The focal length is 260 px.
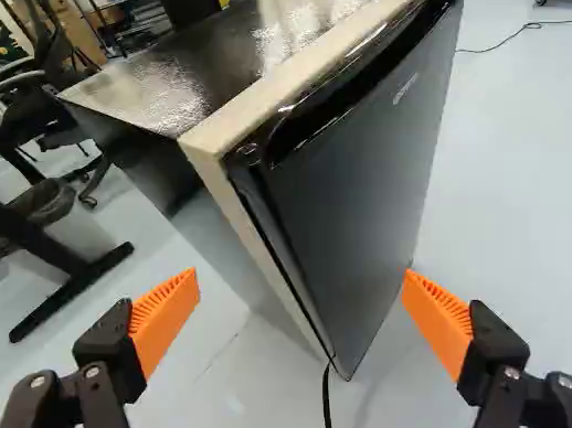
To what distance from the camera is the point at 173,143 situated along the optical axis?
0.746ft

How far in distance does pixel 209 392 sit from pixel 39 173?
186.7cm

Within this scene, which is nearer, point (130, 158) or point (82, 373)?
point (82, 373)

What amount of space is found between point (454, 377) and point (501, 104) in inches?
70.67

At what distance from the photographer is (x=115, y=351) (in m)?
0.111

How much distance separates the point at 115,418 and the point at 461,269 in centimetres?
101.1

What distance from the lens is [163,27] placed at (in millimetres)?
3943

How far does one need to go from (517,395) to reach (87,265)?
1447 millimetres

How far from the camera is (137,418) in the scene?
81.1cm

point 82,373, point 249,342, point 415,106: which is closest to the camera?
point 82,373

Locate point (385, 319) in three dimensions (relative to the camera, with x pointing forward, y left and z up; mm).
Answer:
(815, -319, -337)

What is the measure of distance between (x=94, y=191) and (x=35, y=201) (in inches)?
27.11

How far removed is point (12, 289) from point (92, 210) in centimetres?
51.7

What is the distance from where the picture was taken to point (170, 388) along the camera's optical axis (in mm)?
845

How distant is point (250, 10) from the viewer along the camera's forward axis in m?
0.476

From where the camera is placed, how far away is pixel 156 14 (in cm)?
383.0

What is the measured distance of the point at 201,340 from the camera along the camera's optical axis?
3.029 ft

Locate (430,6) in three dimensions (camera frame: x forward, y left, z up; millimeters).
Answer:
(312, -178, 258)

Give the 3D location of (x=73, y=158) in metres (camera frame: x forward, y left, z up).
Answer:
(2.159, 1.662, 0.436)

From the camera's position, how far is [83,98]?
0.357 m

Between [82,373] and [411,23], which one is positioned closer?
[82,373]

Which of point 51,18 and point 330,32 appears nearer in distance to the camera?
point 330,32

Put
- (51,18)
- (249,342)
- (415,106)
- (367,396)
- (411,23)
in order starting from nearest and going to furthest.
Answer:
(411,23)
(415,106)
(367,396)
(249,342)
(51,18)
